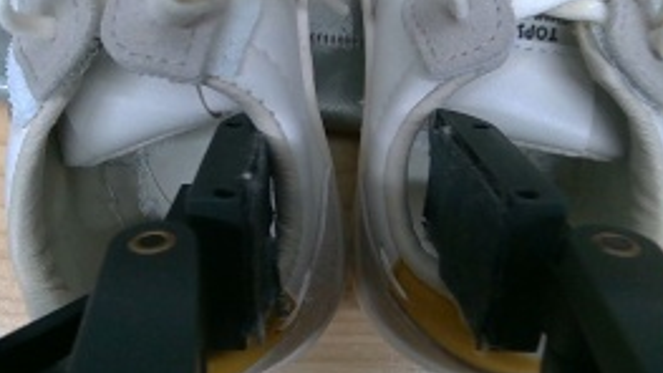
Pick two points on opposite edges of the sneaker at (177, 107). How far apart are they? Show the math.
Actual size ≈ 5.5 cm
Opposite edges: (14, 116), (314, 101)
Apparent size = √((314 − 14)² + (116 − 101)²) = 300 px
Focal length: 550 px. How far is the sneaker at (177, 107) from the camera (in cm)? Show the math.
Depth = focal length × actual size ÷ apparent size = 550 × 5.5 ÷ 300 = 10.1 cm
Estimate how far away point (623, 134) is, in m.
0.108
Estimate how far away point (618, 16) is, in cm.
10.2
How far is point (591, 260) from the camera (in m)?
0.067
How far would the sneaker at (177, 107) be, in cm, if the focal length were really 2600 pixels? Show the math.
Depth = focal length × actual size ÷ apparent size = 2600 × 5.5 ÷ 300 = 47.7 cm
